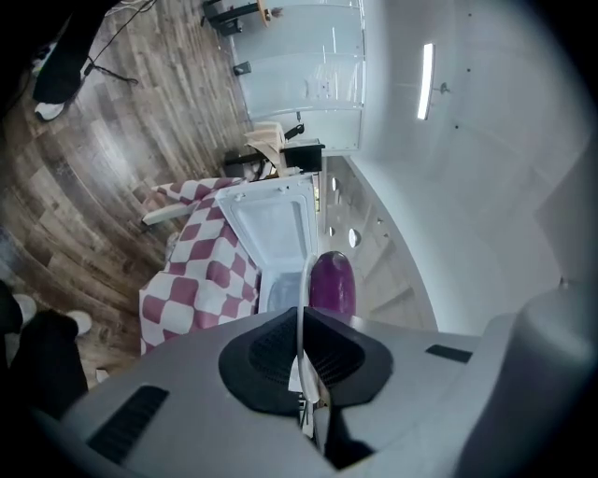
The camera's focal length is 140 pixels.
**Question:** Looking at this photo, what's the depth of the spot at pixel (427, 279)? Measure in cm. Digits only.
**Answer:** 123.2

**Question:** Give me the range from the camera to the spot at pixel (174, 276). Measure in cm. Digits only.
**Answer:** 29.4

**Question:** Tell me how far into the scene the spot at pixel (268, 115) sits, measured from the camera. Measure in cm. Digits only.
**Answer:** 246.0

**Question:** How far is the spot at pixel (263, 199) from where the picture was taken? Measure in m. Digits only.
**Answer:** 0.323

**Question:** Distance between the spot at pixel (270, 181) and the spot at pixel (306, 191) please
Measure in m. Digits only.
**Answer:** 0.084

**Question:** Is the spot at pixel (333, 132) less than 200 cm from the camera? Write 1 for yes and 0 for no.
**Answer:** 0

